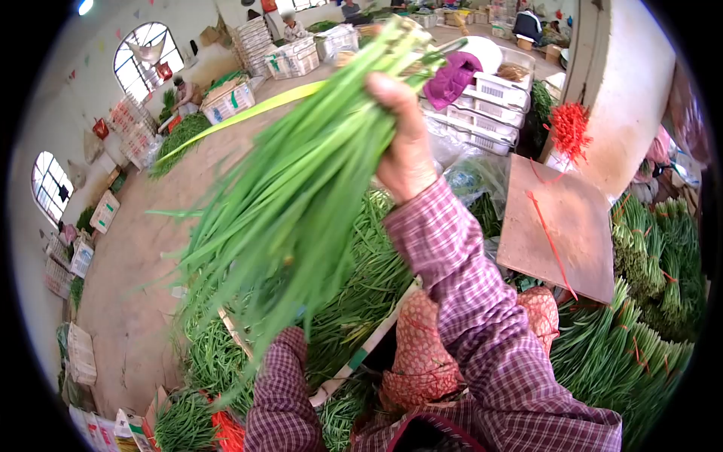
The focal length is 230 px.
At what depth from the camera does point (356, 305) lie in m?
0.58

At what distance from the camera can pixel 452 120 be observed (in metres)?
1.09

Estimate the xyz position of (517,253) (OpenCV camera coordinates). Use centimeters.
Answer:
(44.8, 9.4, 56.0)

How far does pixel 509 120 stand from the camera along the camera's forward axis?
3.053 feet

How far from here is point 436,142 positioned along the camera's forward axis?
1.10 m

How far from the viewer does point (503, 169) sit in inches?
36.44

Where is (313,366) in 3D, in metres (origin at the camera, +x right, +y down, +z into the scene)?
(-0.127, 0.363, 0.485)

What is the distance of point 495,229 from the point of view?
2.814 ft

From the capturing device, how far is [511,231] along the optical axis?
61.0 cm

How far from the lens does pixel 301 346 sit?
502mm

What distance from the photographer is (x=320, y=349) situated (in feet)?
1.66
